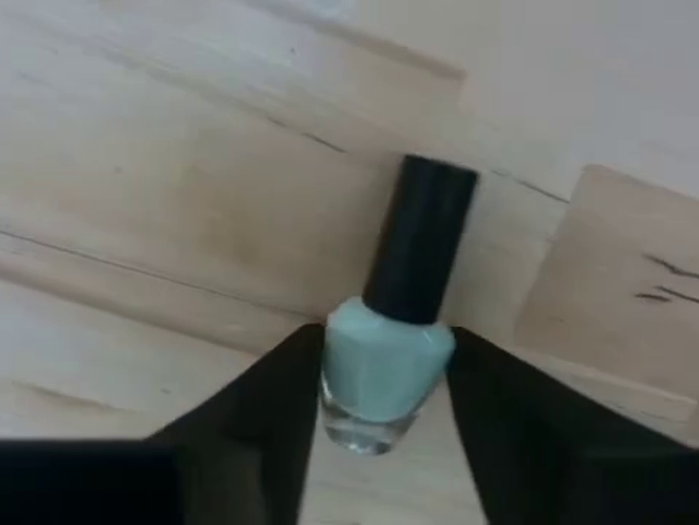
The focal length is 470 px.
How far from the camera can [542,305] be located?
0.096m

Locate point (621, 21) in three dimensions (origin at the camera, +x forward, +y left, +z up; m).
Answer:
(0.081, -0.046, 0.041)

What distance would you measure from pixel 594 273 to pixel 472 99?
0.138ft

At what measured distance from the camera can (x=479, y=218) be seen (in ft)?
0.295

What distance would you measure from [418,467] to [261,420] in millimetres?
56

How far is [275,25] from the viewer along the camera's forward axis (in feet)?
0.258

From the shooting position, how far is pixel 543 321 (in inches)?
3.80

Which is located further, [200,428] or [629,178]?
[629,178]

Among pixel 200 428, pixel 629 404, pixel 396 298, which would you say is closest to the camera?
pixel 200 428

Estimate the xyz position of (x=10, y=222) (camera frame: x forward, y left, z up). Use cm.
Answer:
(8.6, 6.3, 0.7)

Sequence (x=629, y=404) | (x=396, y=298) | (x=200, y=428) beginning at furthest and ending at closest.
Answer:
(x=629, y=404) → (x=396, y=298) → (x=200, y=428)

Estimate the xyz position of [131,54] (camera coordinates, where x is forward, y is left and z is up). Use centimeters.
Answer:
(7.9, 3.7, 3.5)

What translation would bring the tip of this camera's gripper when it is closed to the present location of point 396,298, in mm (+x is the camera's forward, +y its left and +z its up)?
(-27, 0, 13)

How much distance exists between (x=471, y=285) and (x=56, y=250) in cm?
8.0

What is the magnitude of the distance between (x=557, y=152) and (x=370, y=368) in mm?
52

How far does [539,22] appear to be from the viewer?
0.264 feet

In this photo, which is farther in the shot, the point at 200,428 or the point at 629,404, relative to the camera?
the point at 629,404

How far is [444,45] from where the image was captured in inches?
3.19

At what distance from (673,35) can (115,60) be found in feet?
0.315

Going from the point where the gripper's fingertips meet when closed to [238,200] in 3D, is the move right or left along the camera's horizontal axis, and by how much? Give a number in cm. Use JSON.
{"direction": "left", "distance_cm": 2.9}

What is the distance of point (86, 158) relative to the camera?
83 millimetres

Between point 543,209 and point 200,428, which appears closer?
point 200,428

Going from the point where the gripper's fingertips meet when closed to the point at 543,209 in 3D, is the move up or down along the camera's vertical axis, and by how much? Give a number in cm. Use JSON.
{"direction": "up", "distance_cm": 2.9}

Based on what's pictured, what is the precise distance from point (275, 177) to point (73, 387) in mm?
61

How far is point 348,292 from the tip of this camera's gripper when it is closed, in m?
0.023

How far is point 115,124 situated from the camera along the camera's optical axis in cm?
8.2

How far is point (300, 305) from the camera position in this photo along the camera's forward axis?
0.306 ft
